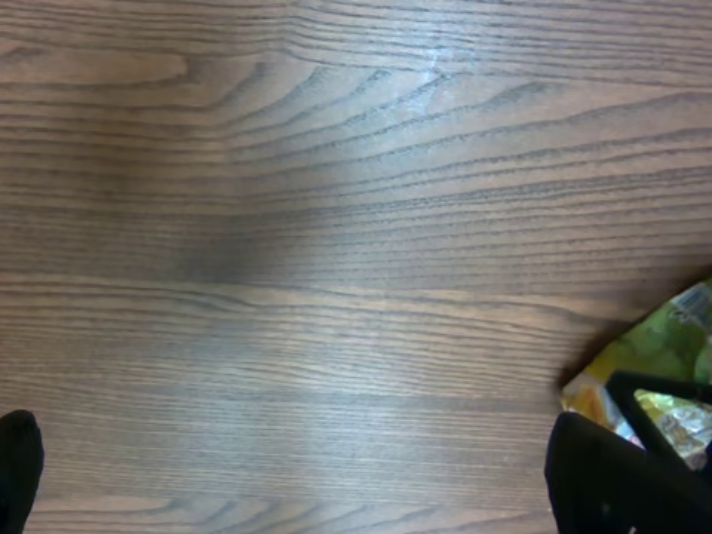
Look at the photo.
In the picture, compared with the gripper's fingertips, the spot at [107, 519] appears lower.
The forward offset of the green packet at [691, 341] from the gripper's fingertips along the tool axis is 6in.
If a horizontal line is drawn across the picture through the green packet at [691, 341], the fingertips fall below it.
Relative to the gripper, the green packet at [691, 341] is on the right.
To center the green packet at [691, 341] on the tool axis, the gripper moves 9in to the right and 3in down.
